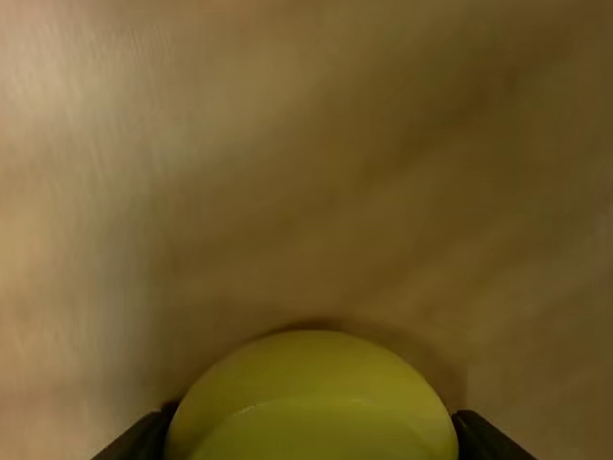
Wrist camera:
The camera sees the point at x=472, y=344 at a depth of eighty-seven millimetres.
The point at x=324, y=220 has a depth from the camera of eighty-one millimetres.
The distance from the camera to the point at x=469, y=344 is eighty-seven millimetres.
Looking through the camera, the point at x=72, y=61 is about seventy-four millimetres away.
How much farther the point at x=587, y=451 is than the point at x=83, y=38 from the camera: twenty millimetres.
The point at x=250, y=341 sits eighty-six millimetres from the camera.
